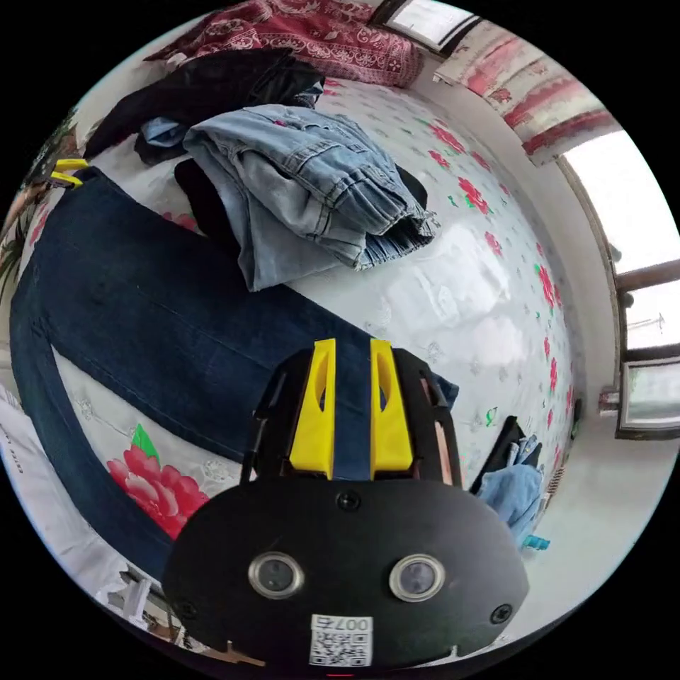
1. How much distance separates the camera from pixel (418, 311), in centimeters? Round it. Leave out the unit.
35
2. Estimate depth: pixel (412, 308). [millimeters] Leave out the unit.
346
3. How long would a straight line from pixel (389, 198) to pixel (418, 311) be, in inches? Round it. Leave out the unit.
9
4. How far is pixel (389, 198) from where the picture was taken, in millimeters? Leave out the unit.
151
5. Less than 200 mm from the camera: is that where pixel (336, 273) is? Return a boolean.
False
